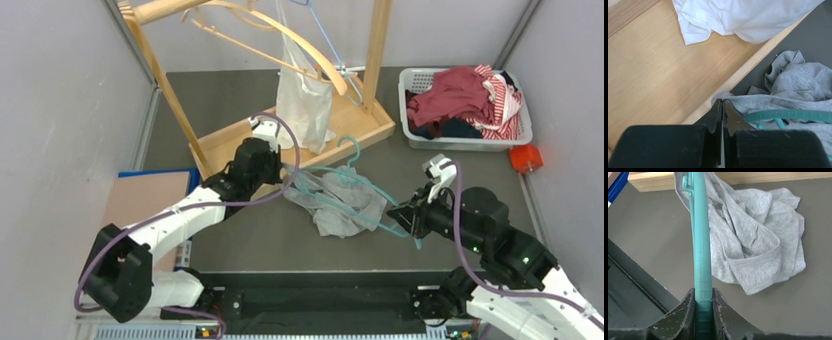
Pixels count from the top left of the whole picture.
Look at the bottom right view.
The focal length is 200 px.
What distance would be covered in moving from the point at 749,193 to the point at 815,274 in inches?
7.27

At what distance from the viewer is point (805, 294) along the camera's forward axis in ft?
1.069

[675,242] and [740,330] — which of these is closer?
[740,330]

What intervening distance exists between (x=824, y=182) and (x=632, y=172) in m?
0.434

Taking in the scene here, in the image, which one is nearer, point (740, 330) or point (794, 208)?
point (740, 330)

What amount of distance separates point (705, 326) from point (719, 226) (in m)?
0.269

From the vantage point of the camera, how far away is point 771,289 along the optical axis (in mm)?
345

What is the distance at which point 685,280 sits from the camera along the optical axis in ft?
1.316

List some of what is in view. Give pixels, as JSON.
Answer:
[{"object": "hanger", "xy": [702, 259]}]

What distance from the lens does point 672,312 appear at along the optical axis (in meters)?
0.093

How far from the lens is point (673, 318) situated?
0.280 feet

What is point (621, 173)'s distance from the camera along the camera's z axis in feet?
1.827

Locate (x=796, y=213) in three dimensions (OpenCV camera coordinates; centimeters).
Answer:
(13.5, -7.5, 35.5)

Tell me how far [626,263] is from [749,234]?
1.055 feet

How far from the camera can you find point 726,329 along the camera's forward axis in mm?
73

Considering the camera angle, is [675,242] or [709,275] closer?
[709,275]

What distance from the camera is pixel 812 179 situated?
0.390 m

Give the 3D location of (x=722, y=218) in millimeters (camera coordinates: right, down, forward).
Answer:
(3, -67, 360)
